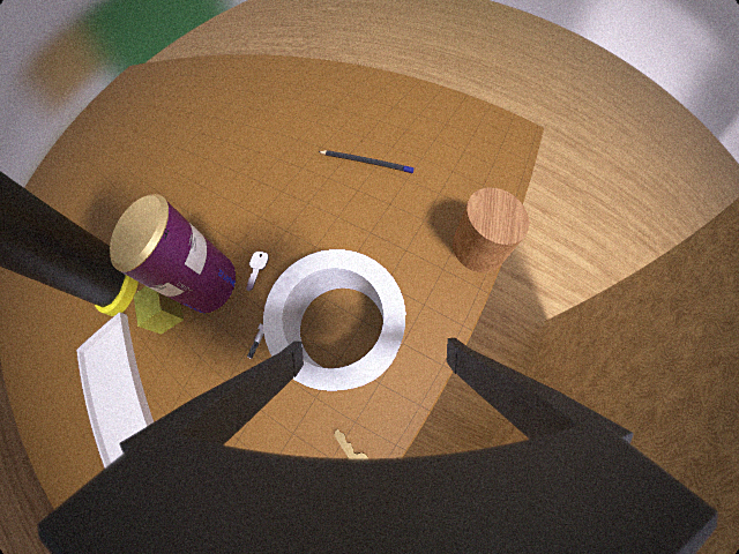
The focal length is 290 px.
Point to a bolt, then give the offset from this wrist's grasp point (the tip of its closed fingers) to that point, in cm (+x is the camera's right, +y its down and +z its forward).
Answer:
(256, 342), offset (-10.5, 1.5, 8.0)

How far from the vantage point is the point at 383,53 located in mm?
1528

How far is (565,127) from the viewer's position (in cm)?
120.9

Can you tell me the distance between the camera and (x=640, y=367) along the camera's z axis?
1.021ft

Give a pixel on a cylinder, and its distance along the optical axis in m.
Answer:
(490, 230), 0.209 m

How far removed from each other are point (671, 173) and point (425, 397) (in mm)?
2409

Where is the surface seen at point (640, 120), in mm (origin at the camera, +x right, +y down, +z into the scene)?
(2185, -1262, 1301)

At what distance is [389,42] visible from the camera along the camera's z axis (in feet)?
5.277

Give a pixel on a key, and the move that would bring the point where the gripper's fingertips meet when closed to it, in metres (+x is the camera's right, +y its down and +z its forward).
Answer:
[256, 267], offset (-0.116, -0.054, 0.112)

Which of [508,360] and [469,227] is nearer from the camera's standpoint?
[469,227]

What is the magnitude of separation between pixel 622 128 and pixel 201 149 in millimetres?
2371

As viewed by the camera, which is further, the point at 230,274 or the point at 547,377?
the point at 547,377

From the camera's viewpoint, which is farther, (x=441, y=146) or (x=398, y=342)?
(x=441, y=146)

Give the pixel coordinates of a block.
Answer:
(156, 311)

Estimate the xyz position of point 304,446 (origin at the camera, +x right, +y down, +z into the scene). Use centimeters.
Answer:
(-5.6, 14.6, 21.2)

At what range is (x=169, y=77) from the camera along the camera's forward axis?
0.509 m

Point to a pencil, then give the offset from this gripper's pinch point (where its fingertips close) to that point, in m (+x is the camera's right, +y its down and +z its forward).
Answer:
[368,161], offset (-0.004, -0.178, 0.150)

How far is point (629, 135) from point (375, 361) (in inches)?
91.43

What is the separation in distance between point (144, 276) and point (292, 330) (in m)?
0.127

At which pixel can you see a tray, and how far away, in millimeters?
(112,387), 229 millimeters

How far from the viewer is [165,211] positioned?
164mm

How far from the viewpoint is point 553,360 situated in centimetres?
65.3

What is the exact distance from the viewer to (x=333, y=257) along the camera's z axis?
8.70 inches
